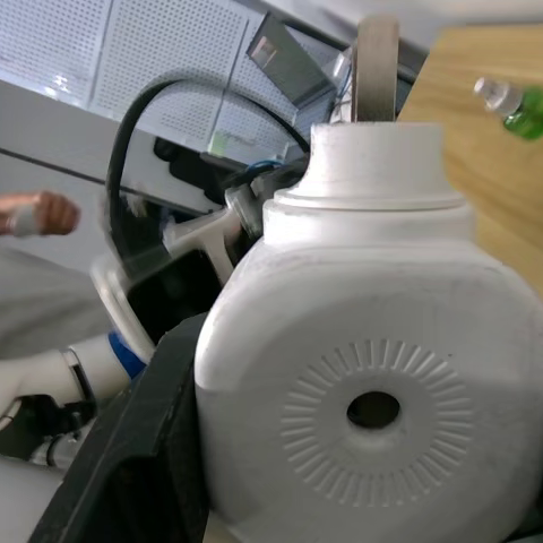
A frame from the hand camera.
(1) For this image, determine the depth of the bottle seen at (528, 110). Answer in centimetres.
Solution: 40.1cm
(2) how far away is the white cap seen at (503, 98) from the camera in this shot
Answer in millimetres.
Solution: 395mm
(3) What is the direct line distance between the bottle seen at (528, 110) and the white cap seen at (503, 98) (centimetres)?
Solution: 2.7cm
